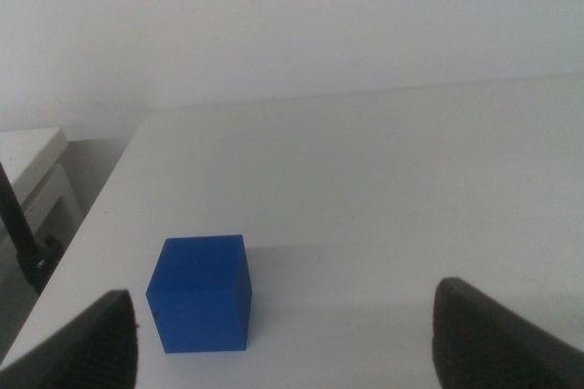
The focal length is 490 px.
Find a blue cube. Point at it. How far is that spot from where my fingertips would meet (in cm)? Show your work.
Where the fingertips would meet: at (290, 321), depth ≈ 11.9 cm
Blue cube: at (200, 287), depth ≈ 25.2 cm
Forward = object depth - fingertip depth = 25.2 - 11.9 = 13.3 cm
Right of the fingertips ≈ -4.2 cm
Down from the fingertips ≈ 1.7 cm
Straight-line distance = √(forward² + right² + down²) = √(13.3² + (-4.2)² + 1.7²) = 14.1 cm
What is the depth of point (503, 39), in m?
0.562
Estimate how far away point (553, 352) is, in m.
0.080
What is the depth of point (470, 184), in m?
0.408
